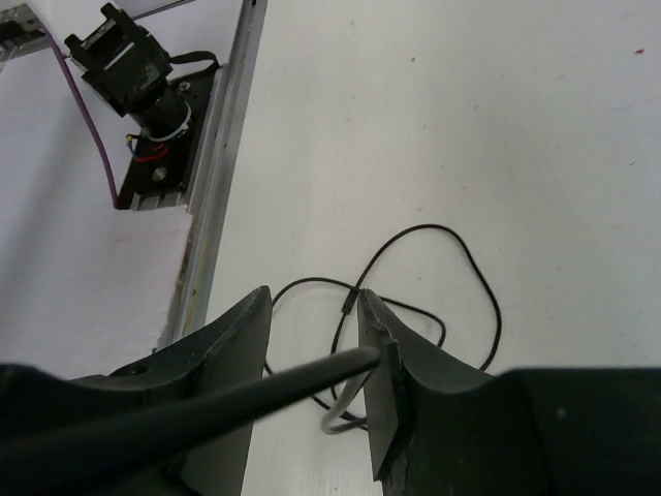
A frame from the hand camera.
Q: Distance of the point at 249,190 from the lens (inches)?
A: 17.3 in
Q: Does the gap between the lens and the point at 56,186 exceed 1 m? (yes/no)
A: no
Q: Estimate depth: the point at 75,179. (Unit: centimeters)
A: 55.3 cm
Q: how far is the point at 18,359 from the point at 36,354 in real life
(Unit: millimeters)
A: 26 mm
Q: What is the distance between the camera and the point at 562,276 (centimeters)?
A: 30.1 cm
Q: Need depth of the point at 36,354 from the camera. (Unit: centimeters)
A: 42.7 cm
